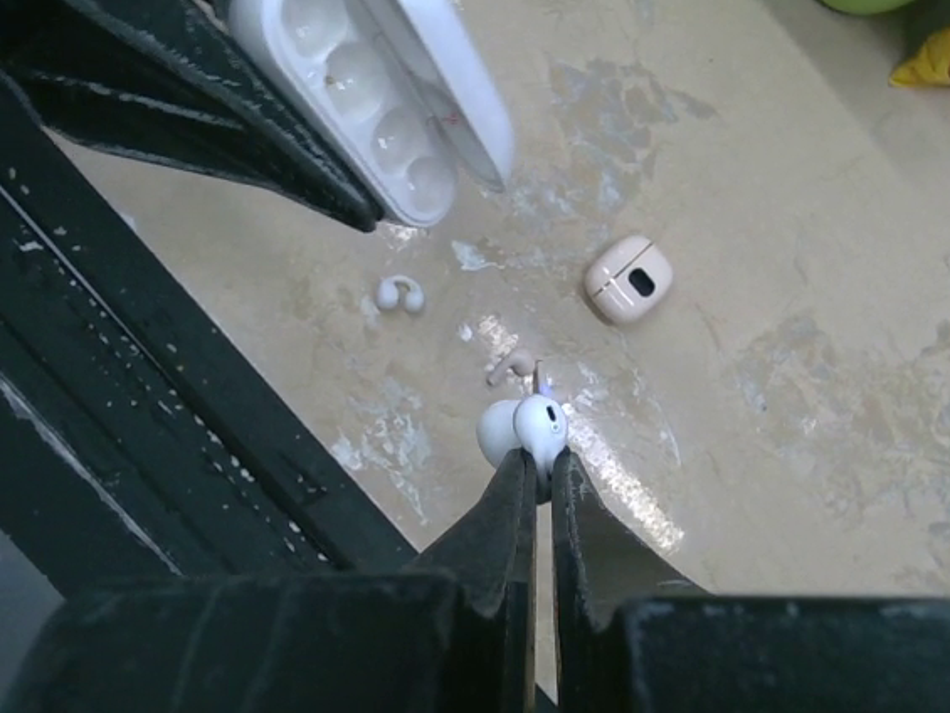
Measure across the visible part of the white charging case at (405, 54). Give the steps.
Physical span ≈ 3.8 cm
Endpoints: (320, 130), (455, 12)
Apparent span = sqrt((455 - 320)^2 + (130 - 12)^2) = 179 px
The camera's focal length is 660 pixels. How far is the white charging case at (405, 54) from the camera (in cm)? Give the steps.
Depth = focal length * physical span / apparent span = 660 * 3.8 / 179 = 14.0 cm
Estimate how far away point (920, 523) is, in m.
0.456
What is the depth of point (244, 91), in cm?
13.1
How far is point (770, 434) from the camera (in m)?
0.441
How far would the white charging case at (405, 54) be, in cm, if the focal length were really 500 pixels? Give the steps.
Depth = focal length * physical span / apparent span = 500 * 3.8 / 179 = 10.6 cm
